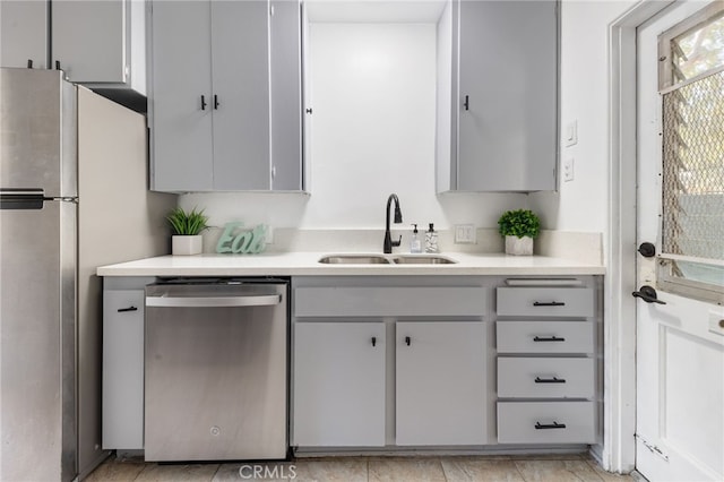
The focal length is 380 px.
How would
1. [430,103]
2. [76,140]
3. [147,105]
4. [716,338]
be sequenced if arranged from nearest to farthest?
[716,338] → [76,140] → [147,105] → [430,103]

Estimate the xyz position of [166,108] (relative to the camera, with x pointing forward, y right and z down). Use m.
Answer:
(1.95, -1.01, -0.69)

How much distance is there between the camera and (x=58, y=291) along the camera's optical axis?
142 centimetres

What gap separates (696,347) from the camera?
4.29 ft

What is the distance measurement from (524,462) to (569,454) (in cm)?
23

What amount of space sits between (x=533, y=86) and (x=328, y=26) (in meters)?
1.25

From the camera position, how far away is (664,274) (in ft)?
4.69

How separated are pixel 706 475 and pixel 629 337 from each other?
19.2 inches

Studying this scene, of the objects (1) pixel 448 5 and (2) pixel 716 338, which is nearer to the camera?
(2) pixel 716 338

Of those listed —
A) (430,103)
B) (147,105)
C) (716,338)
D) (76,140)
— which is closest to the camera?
(716,338)

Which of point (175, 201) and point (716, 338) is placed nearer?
point (716, 338)

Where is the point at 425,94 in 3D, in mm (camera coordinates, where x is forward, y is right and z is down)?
(2328, 395, -905)

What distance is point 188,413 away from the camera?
61.6 inches

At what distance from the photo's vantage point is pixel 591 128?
1684 millimetres

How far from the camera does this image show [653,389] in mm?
1483

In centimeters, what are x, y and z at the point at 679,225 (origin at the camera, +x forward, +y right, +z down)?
(136, 115, -6)

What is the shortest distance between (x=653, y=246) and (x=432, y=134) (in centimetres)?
131

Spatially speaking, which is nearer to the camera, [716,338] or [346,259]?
[716,338]

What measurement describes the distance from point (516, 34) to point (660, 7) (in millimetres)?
663

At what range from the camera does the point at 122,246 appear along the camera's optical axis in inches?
69.1

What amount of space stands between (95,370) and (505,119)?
2235mm

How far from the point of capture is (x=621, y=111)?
154 centimetres

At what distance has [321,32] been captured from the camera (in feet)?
7.55
